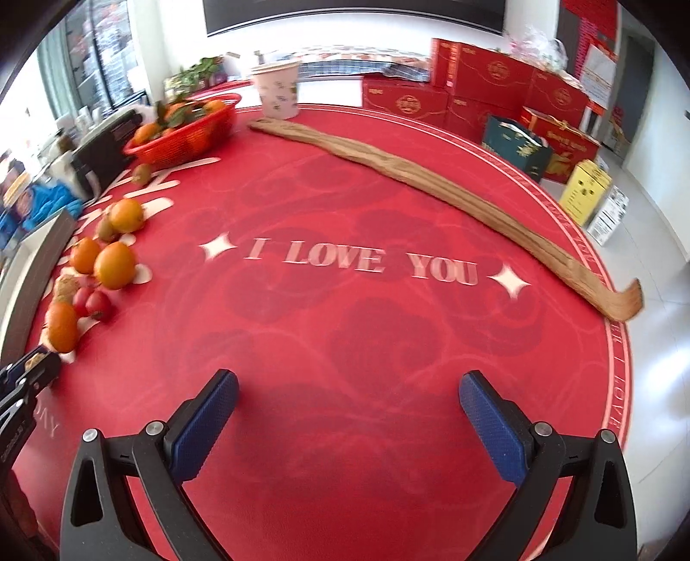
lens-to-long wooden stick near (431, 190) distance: 7.2 inches
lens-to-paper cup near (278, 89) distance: 10.0 inches
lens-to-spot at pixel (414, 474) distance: 3.6 inches
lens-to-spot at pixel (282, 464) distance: 3.7 inches
